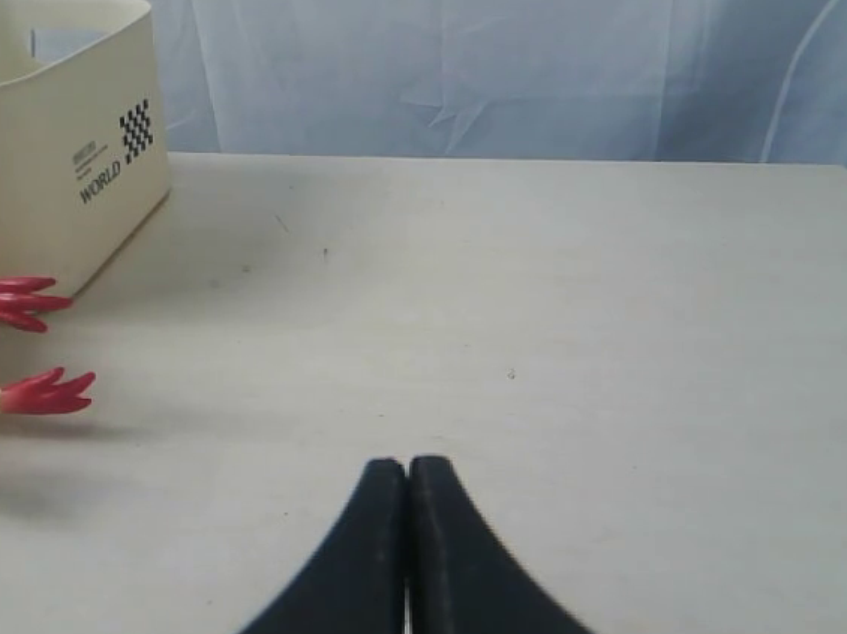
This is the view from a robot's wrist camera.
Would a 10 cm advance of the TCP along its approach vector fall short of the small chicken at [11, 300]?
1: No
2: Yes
2: Yes
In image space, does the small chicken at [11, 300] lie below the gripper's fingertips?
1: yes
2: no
2: no
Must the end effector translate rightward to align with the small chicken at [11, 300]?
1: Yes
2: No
2: No
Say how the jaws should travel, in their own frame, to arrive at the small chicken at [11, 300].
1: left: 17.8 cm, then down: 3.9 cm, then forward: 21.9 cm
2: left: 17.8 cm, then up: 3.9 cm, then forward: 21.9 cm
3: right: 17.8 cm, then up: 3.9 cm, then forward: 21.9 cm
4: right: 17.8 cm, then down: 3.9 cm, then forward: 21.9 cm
1: left: 17.8 cm, then down: 3.9 cm, then forward: 21.9 cm
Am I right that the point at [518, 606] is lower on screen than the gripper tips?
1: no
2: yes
2: yes
